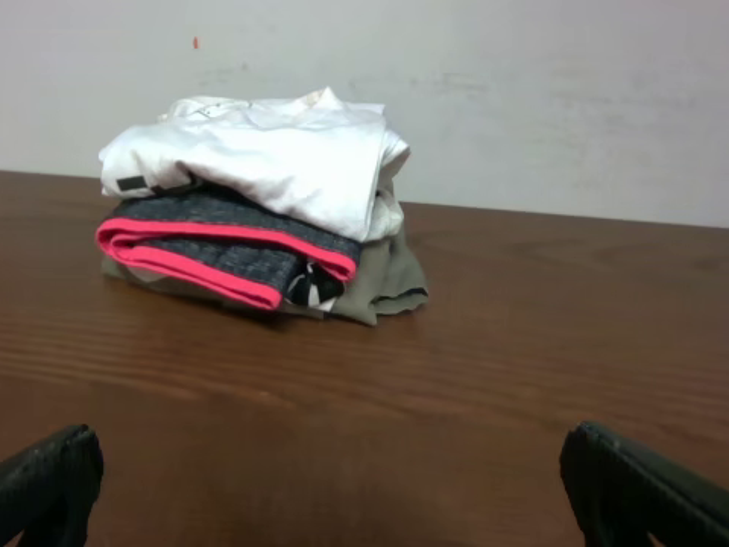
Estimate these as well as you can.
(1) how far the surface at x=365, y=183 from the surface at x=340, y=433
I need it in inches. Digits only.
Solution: 6.5
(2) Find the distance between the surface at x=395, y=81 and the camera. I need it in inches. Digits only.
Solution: 21.4
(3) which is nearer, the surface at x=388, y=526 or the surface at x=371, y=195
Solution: surface at x=388, y=526
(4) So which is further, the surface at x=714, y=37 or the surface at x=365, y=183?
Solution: surface at x=714, y=37
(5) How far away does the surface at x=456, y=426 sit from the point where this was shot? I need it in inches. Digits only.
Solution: 12.5
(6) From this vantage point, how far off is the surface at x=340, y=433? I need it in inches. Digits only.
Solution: 11.9
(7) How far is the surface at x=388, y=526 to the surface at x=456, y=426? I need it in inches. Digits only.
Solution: 3.4
